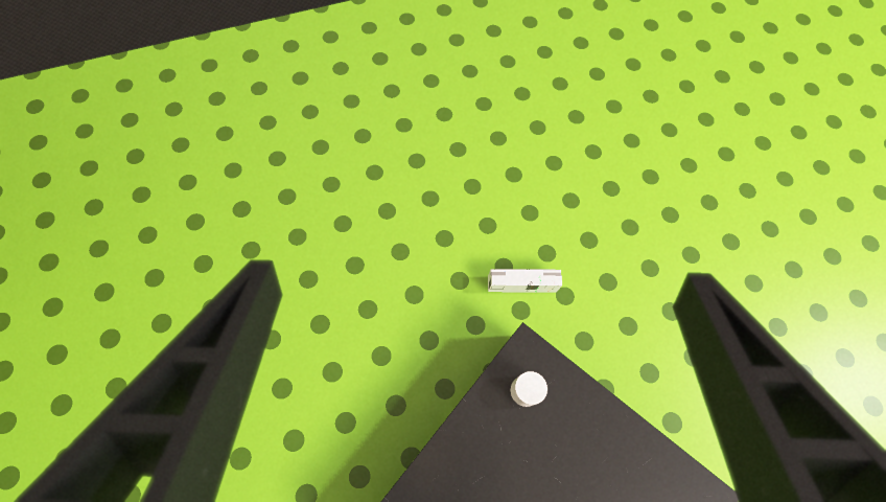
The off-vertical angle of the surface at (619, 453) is 90 degrees.
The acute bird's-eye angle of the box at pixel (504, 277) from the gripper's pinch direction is 2 degrees.
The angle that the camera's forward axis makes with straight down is 20 degrees.
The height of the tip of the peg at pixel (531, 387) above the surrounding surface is 22 mm.
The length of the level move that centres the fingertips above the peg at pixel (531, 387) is 61 mm.
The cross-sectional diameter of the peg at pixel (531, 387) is 21 mm.
